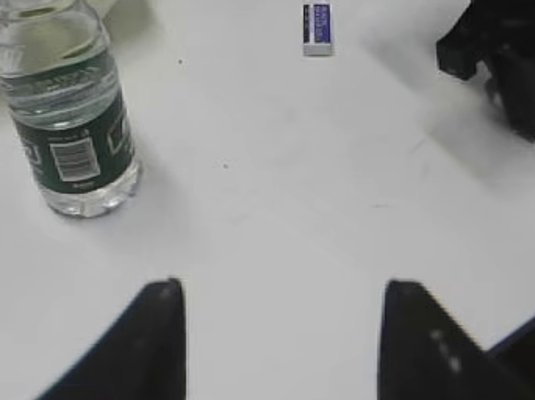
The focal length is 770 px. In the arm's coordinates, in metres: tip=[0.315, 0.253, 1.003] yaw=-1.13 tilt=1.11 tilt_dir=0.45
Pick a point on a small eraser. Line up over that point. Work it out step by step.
Small eraser: pixel (316, 27)
Going straight down, the gripper lands: below the picture
Gap right in the picture: about 0.027 m
Gap up in the picture: about 0.360 m
Picture right, in the arm's axes = (cos(yaw), sin(yaw)) = (cos(-1.13), sin(-1.13)) = (0.427, -0.904)
Picture up, in the arm's axes = (-sin(yaw), cos(yaw)) = (0.904, 0.427)
Move = gap right * picture right + gap up * picture up = 0.027 * (0.427, -0.904) + 0.360 * (0.904, 0.427) = (0.337, 0.129) m
Goal = tip + move = (0.315, 0.253) + (0.337, 0.129) = (0.652, 0.382) m
Distance to move = sqrt(0.337^2 + 0.129^2) = 0.361 m
Lined up already (within 0.02 m)? 0.361 >= 0.02, so no
